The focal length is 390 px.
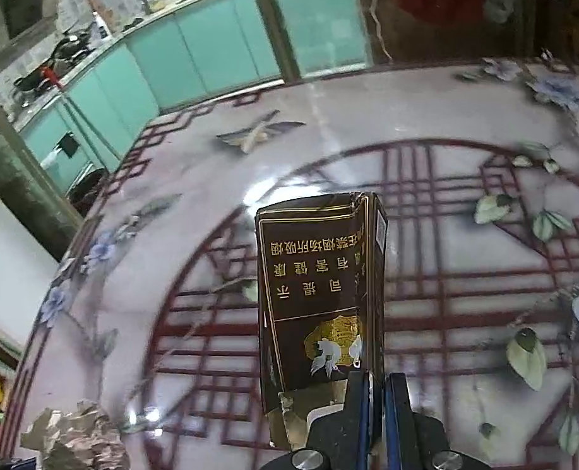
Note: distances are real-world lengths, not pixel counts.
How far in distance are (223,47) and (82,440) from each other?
265.6cm

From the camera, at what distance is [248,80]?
8.501 feet

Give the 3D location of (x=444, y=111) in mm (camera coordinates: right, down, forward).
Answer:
(171, -147, 409)

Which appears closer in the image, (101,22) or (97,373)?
(97,373)

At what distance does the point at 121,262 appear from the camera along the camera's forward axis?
0.417 metres

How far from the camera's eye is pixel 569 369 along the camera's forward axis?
18.5 cm

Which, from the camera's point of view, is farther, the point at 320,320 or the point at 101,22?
the point at 101,22

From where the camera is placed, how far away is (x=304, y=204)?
5.24 inches

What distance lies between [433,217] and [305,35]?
2.966 ft

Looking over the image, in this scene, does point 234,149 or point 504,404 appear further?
point 234,149

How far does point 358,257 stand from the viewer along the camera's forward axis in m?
0.129

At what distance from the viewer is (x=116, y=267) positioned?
414mm

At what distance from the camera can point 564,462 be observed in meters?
0.151

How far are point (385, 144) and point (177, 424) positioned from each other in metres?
0.327

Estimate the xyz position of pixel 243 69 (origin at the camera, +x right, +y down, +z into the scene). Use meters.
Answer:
(-0.359, -1.142, 2.531)

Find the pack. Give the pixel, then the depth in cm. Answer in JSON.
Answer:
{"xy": [320, 299], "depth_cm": 12.7}

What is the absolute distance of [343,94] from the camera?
50.2 centimetres

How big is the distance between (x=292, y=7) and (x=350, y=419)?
108.9 centimetres

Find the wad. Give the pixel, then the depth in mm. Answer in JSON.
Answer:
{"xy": [74, 444], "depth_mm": 167}
